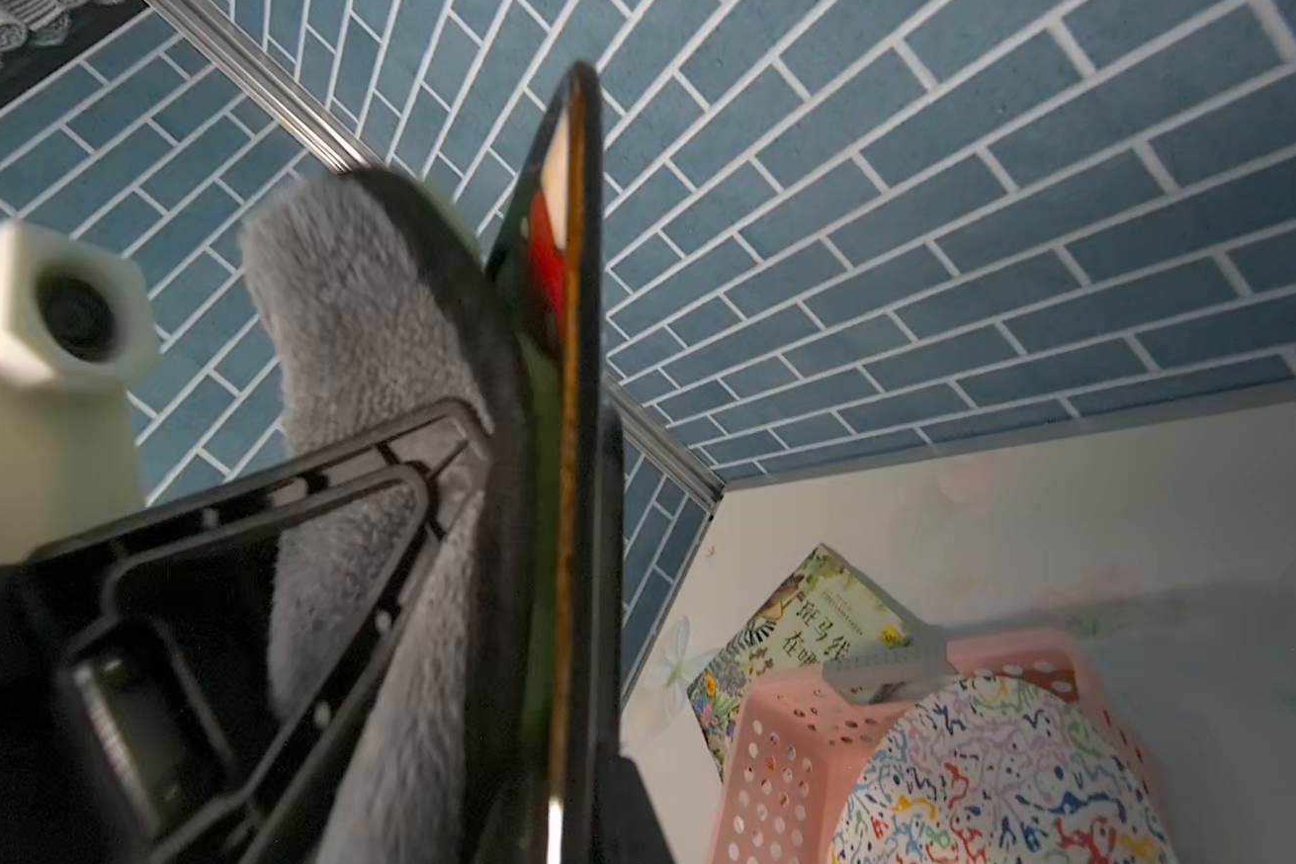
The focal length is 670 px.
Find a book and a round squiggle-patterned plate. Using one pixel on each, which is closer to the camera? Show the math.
Book: pixel (822, 617), depth: about 57.7 cm
Round squiggle-patterned plate: pixel (1000, 860), depth: about 29.4 cm
Depths: 29.4 < 57.7
Answer: round squiggle-patterned plate
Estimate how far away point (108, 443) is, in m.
0.140
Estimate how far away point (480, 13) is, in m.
0.530
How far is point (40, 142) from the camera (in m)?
0.625
